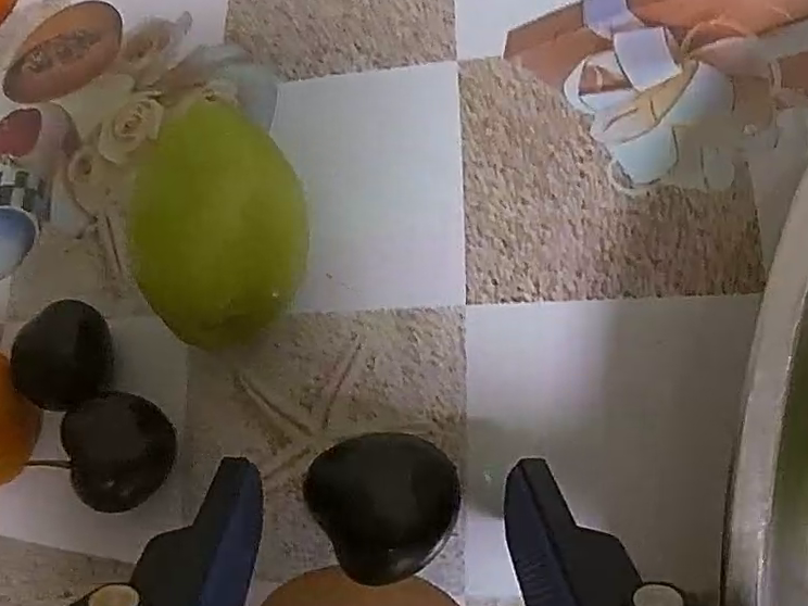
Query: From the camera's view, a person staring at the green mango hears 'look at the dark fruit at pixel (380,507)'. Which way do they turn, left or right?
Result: right
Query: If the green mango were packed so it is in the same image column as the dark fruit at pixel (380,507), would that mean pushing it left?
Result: no
